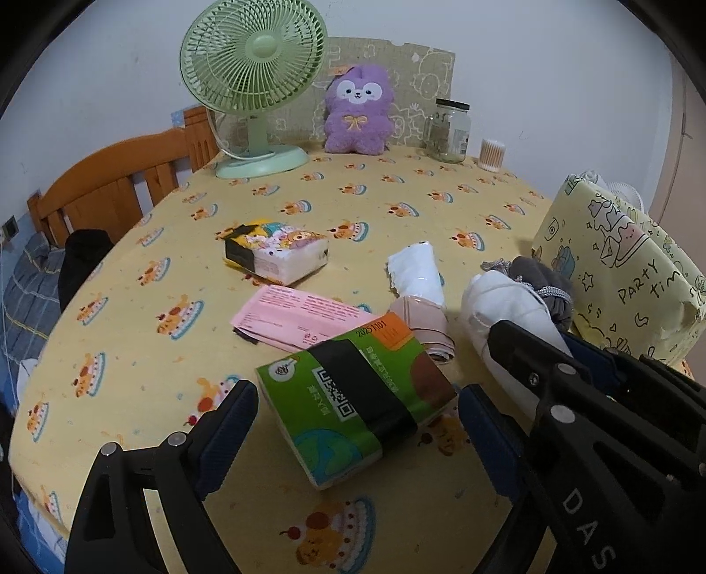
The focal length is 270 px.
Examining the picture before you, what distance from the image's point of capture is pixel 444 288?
0.196 metres

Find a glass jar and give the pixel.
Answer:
[448,130]

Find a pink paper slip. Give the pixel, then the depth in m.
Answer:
(300, 315), 0.155 m

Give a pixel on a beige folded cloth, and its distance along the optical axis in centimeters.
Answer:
[423,322], 14.9 centimeters

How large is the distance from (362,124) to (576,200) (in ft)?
1.408

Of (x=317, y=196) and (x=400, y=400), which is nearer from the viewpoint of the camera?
(x=400, y=400)

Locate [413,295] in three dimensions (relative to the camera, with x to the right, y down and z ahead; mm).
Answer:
(35, -8, 164)

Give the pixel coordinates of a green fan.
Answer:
(251, 84)

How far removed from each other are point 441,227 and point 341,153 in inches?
13.43

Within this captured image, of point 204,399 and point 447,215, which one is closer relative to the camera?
point 204,399

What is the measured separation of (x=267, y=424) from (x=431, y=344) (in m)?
0.095

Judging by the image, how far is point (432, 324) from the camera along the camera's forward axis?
149 millimetres

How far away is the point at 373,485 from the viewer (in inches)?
3.94

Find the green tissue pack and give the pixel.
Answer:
[353, 397]

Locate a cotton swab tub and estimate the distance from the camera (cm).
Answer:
(492, 154), 47.4 cm

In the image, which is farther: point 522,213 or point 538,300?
point 522,213

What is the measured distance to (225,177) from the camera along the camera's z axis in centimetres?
38.4

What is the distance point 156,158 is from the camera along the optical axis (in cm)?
48.2

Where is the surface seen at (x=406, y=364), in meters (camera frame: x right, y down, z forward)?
(0.021, 0.024, 0.113)

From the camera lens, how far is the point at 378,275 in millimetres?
203

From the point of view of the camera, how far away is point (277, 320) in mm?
152

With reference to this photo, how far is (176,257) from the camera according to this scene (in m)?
0.216
